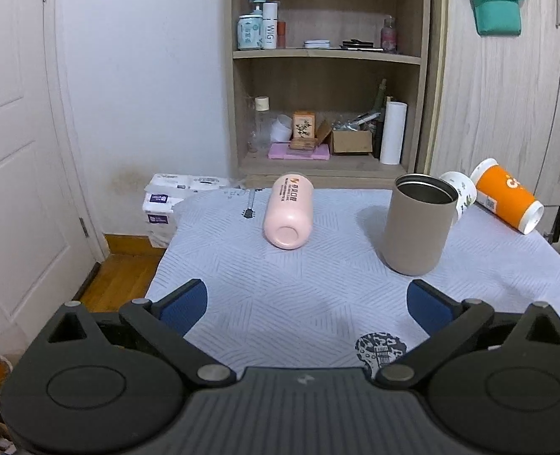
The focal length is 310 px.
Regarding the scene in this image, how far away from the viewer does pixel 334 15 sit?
2.632 feet

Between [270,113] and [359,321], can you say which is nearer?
[359,321]

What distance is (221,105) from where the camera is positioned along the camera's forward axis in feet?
3.494

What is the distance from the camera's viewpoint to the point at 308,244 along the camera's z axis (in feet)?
1.328

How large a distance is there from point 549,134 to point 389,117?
0.484 meters

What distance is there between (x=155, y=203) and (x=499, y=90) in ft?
3.419

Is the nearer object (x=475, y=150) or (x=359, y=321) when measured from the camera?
(x=359, y=321)

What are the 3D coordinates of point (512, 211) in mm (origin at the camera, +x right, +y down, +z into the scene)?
(371, -21, 401)

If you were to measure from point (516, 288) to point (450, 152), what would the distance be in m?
0.470

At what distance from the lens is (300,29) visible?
83.8 cm

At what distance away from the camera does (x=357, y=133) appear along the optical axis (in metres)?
0.846

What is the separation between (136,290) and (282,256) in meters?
1.153

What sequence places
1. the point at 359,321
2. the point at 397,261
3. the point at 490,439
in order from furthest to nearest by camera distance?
the point at 397,261
the point at 359,321
the point at 490,439

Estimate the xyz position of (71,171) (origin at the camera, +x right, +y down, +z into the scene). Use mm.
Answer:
(-938, -233, 1159)

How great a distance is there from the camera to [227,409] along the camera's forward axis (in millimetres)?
51

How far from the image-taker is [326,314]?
12.01 inches

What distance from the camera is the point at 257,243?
1.340 ft

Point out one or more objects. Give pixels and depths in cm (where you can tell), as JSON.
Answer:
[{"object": "floral cup", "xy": [463, 196]}, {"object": "taupe tumbler", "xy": [419, 227], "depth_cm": 30.4}, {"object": "pink bottle", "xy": [289, 212], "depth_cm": 36.9}]
